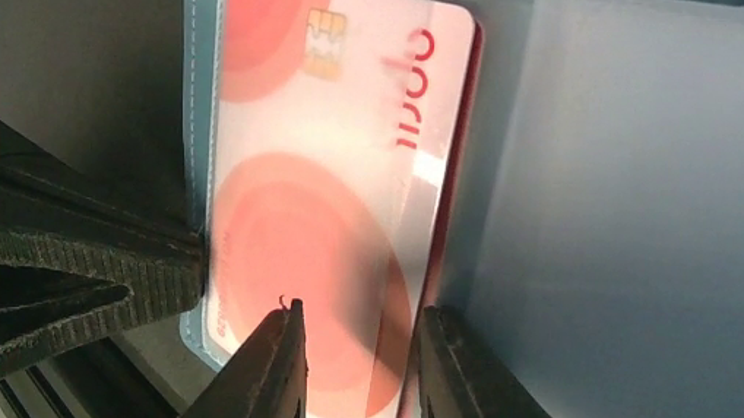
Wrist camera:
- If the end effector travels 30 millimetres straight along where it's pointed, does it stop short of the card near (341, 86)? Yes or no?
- No
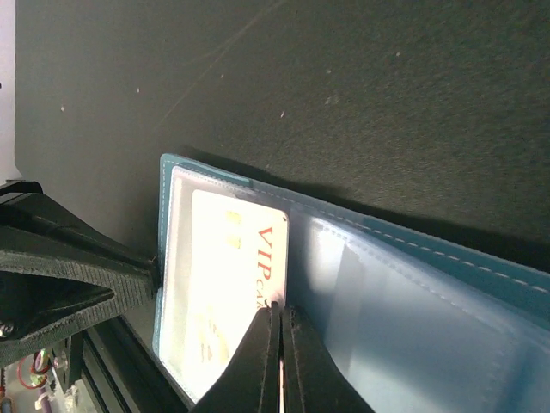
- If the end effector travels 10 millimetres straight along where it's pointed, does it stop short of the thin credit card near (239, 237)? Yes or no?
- Yes
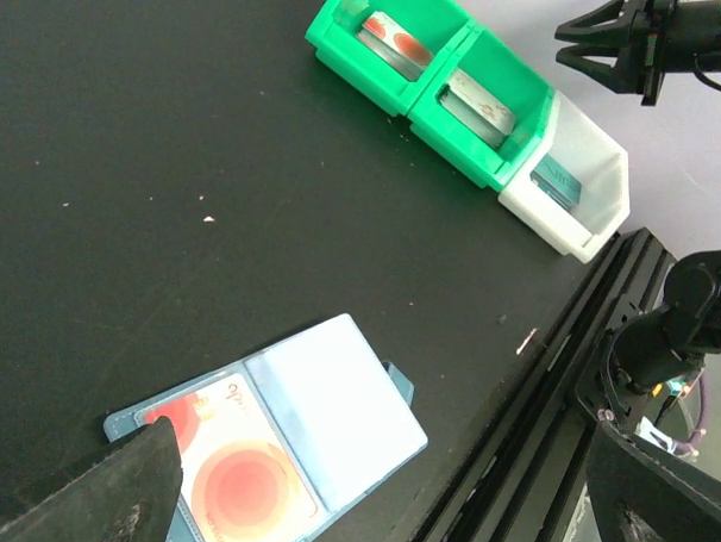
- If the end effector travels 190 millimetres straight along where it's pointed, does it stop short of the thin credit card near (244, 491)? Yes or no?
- No
